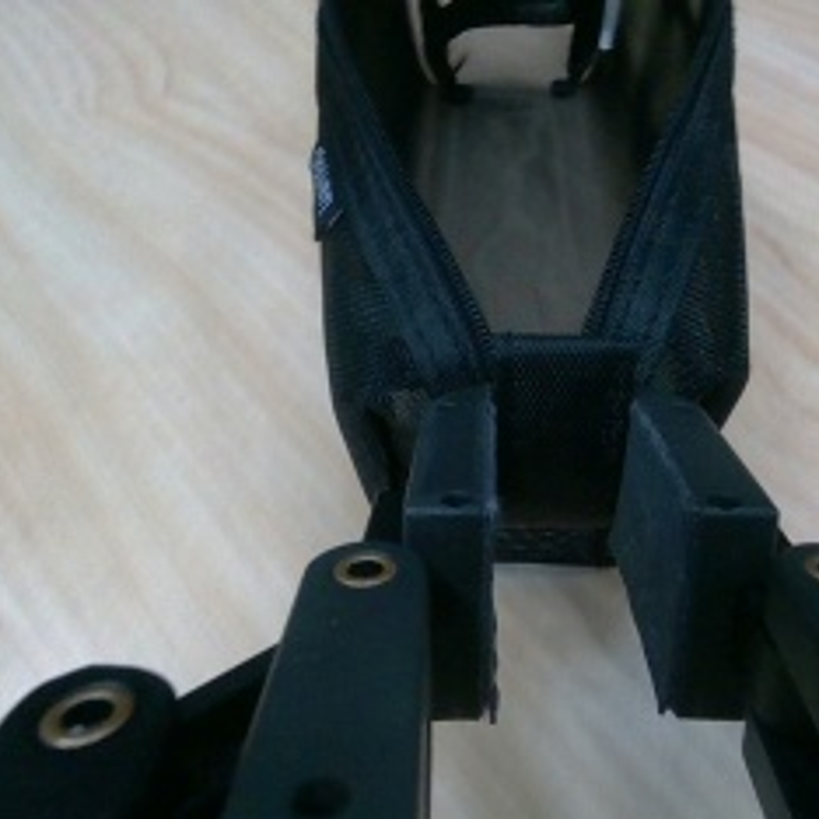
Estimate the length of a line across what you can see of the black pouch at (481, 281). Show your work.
True size: about 6.5 cm
Opposite edges: (327, 281), (743, 281)
Apparent size = 743 - 327 = 416 px
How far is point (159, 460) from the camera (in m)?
0.181
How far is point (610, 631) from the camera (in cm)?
15.5
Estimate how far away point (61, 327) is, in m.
0.207
